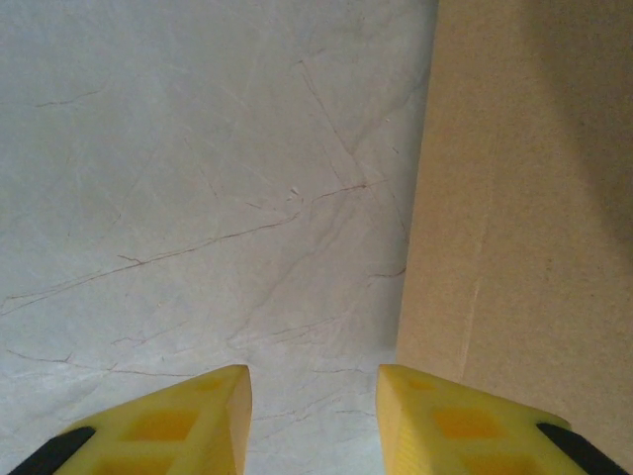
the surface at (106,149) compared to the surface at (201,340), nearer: the surface at (106,149)
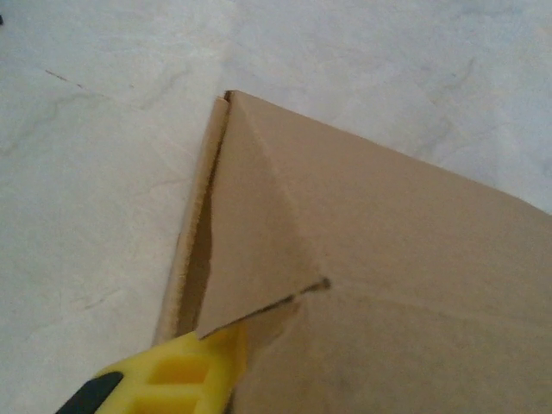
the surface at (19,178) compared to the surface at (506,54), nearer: the surface at (19,178)
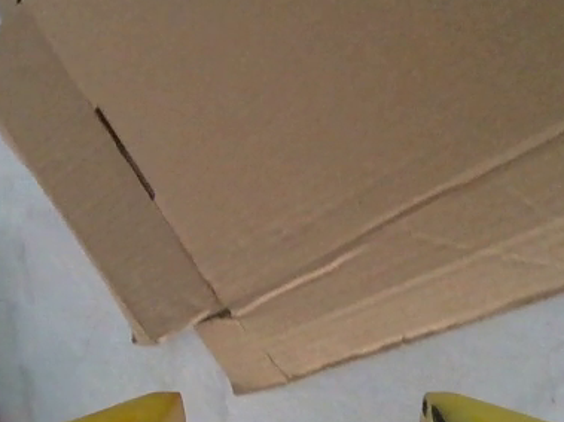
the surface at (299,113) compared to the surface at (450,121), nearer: the surface at (450,121)
